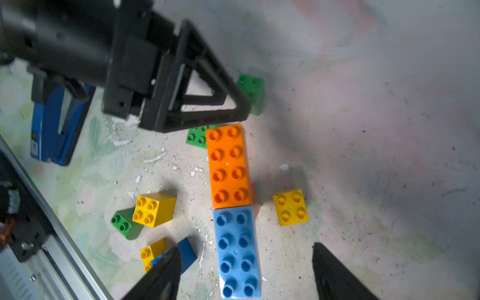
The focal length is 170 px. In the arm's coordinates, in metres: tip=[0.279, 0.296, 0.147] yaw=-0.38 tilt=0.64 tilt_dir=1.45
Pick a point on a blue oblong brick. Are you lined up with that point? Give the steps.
Blue oblong brick: pixel (237, 252)
Where the gripper would land, going straight down: (252, 233)
Gap right in the picture ≈ -0.011 m
Gap up in the picture ≈ -0.013 m
Picture right, in the arm's axes = (cos(yaw), sin(yaw)) = (cos(-0.38), sin(-0.38)) = (0.929, -0.371)
Picture up, in the arm's axes = (-sin(yaw), cos(yaw)) = (0.371, 0.929)
Move = gap right × picture right + gap up × picture up = -0.011 × (0.929, -0.371) + (-0.013) × (0.371, 0.929) = (-0.015, -0.008) m
New position = tip + move = (0.279, 0.296) + (-0.015, -0.008) = (0.264, 0.288) m
Distance to move = √((-0.015)² + (-0.008)²) = 0.017 m
Lined up (within 0.02 m)? 0.017 < 0.02, so yes
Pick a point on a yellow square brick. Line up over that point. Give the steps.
Yellow square brick: pixel (291, 208)
Where the gripper would land, going straight down: (252, 233)
Gap right in the picture ≈ 0.034 m
Gap up in the picture ≈ 0.011 m
Picture right, in the arm's axes = (cos(yaw), sin(yaw)) = (cos(-0.38), sin(-0.38)) = (0.929, -0.371)
Picture up, in the arm's axes = (-sin(yaw), cos(yaw)) = (0.371, 0.929)
Move = gap right × picture right + gap up × picture up = 0.034 × (0.929, -0.371) + 0.011 × (0.371, 0.929) = (0.036, -0.002) m
New position = tip + move = (0.279, 0.296) + (0.036, -0.002) = (0.315, 0.294) m
Distance to move = √(0.036² + (-0.002)²) = 0.036 m
Lined up before moving (within 0.02 m)? 0.036 ≥ 0.02, so no
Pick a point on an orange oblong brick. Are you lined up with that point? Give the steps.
Orange oblong brick: pixel (229, 166)
Where the gripper would land, going straight down: (252, 233)
Gap right in the picture ≈ -0.018 m
Gap up in the picture ≈ 0.049 m
Picture right, in the arm's axes = (cos(yaw), sin(yaw)) = (cos(-0.38), sin(-0.38)) = (0.929, -0.371)
Picture up, in the arm's axes = (-sin(yaw), cos(yaw)) = (0.371, 0.929)
Move = gap right × picture right + gap up × picture up = -0.018 × (0.929, -0.371) + 0.049 × (0.371, 0.929) = (0.001, 0.052) m
New position = tip + move = (0.279, 0.296) + (0.001, 0.052) = (0.280, 0.348) m
Distance to move = √(0.001² + 0.052²) = 0.052 m
Lined up (within 0.02 m)? 0.052 ≥ 0.02, so no
